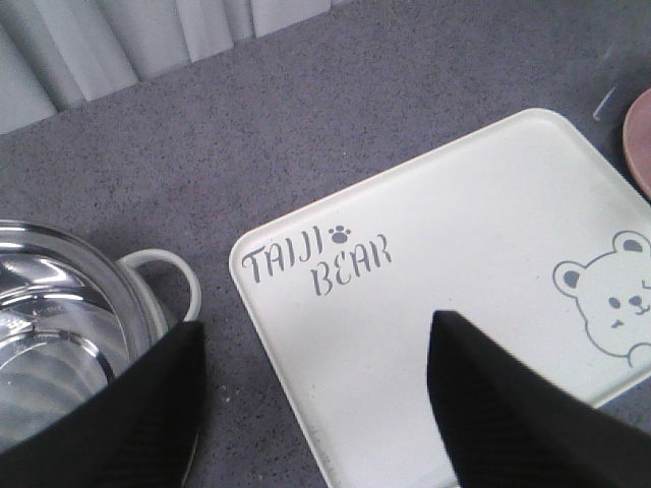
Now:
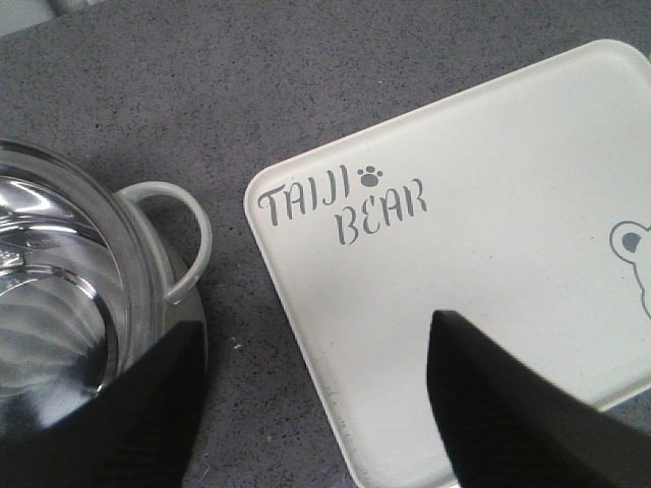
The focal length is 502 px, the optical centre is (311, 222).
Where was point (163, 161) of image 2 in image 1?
[156, 232]
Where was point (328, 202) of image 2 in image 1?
[304, 259]
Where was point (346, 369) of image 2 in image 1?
[327, 409]
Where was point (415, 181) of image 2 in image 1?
[379, 236]
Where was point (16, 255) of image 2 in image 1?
[26, 323]
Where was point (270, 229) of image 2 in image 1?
[253, 286]
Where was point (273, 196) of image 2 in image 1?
[255, 257]
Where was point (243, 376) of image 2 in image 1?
[234, 423]
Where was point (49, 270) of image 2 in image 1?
[56, 334]
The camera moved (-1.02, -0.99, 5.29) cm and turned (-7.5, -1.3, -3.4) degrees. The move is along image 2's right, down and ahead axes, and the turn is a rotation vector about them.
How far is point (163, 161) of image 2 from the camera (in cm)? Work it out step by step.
Match in image 1: (156, 232)
Lens distortion: small
With the camera's turn undone = (156, 232) rotated by (7.5, 1.3, 3.4) degrees = (169, 157)
Parallax in x = 169 − 163 = 6 px, too small to triangulate
Estimated depth ≈ 42.7 cm
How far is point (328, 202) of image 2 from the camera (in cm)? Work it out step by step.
Match in image 1: (304, 259)
Lens distortion: small
With the camera's turn undone = (304, 259) rotated by (7.5, 1.3, 3.4) degrees = (315, 193)
Parallax in x = 315 − 328 = -13 px
Pixels from centre = 315 − 311 = 4 px
Depth = (focal length × move right − pixels from centre × move ahead) ÷ parallax = (502 × (-1.02) − 4 × 5.29) ÷ (-13) = (-512.04 − 21.16) ÷ (-13) = -533.2 ÷ (-13) = 41.0 cm
